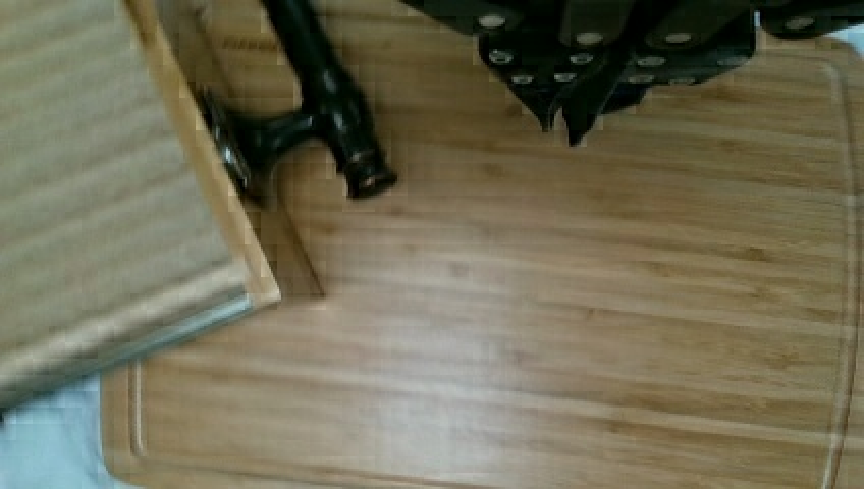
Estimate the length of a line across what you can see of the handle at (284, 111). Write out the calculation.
Actual span ≈ 6.8 cm
Edges: (217, 141), (356, 81)
Span in pixels = √((356 − 217)² + (141 − 81)²) = 151 px
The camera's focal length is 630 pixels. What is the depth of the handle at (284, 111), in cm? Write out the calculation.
Depth = focal length × actual span ÷ span in pixels = 630 × 6.8 ÷ 151 = 28.4 cm
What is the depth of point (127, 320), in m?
0.251
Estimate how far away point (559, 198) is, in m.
0.350
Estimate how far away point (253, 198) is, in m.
0.268
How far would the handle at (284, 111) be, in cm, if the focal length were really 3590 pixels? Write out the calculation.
Depth = focal length × actual span ÷ span in pixels = 3590 × 6.8 ÷ 151 = 161.7 cm
